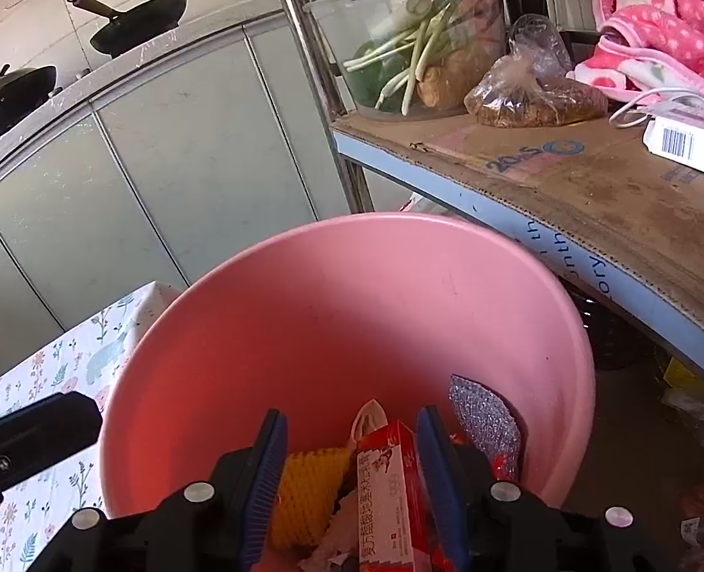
Question: Does the camera see the surface at (x=549, y=403) from a shorter distance than the surface at (x=471, y=1)?
Answer: Yep

Question: Does the camera see the surface at (x=207, y=264) from a shorter distance than the surface at (x=410, y=388)?
Answer: Nope

Question: Does the camera see the surface at (x=612, y=149) from a shorter distance than the surface at (x=214, y=56)?
Answer: Yep

Question: What's the camera depth reading for the surface at (x=453, y=79)? Report lengths in mm. No need to be exact.
Answer: 346 millimeters

Question: Straight-line distance, the surface at (x=549, y=403) to the surface at (x=410, y=388)? Report lengths in mm. No need to be exact.
Answer: 149 millimeters

Question: The surface at (x=207, y=264) is how far from the surface at (x=471, y=1)? Report lengths in mm. No need to be exact.
Answer: 891 millimeters

